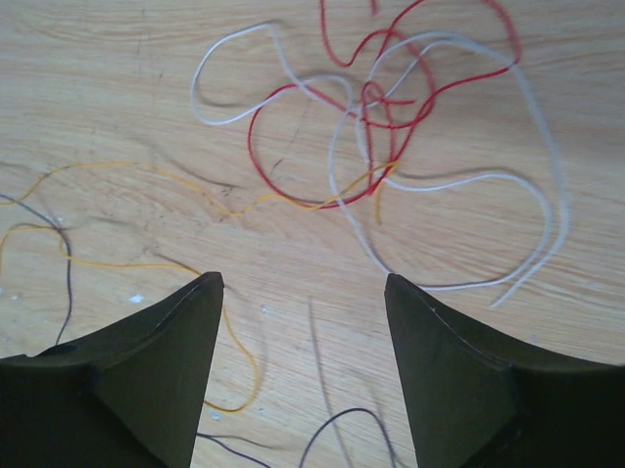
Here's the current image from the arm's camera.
Point (489, 76) is how far from the camera, in inches? Number only.
Answer: 8.4
Point (153, 226) — depth, in inches? Number only.
Answer: 12.2
Say the depth of point (175, 344). (Unit: inches) Number only.
Answer: 3.8
How far is point (176, 100) from me, looking through this camera, in inches? Number only.
Answer: 11.3
